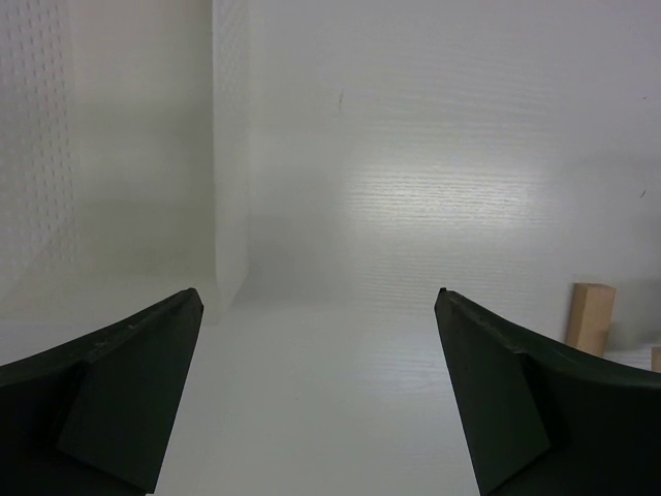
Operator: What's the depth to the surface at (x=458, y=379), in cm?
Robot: Looks like 12.6 centimeters.
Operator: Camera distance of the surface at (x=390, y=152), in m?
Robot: 0.296 meters from the camera.
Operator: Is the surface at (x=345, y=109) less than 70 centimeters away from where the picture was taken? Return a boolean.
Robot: True
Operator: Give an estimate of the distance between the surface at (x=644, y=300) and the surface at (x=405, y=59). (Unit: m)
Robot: Straight line: 0.276 meters.
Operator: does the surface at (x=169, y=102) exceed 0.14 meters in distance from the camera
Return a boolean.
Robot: True
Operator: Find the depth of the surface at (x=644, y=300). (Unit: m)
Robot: I'd estimate 0.331 meters.
